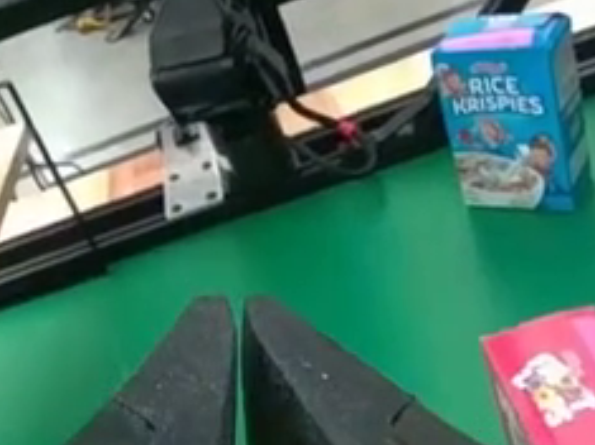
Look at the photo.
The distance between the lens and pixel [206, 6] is 58.1 cm.
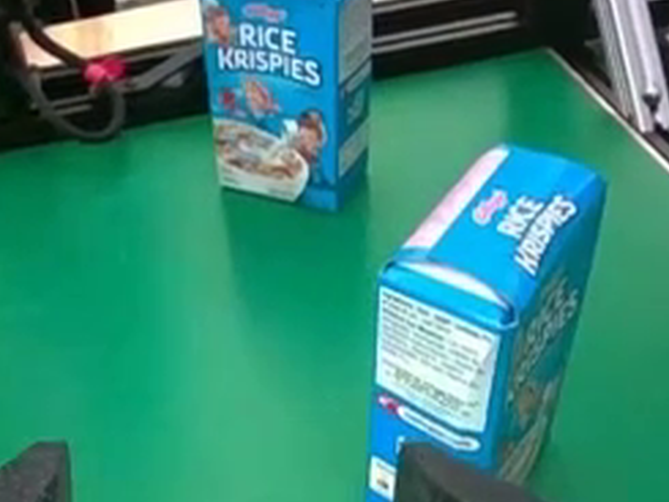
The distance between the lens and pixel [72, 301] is 43.0 cm.
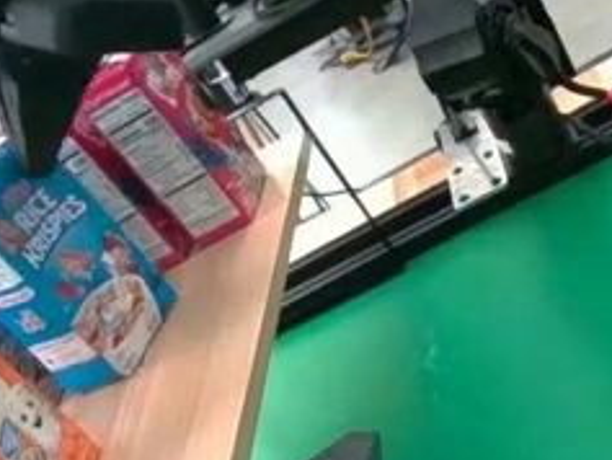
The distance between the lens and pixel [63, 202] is 48.9 cm.
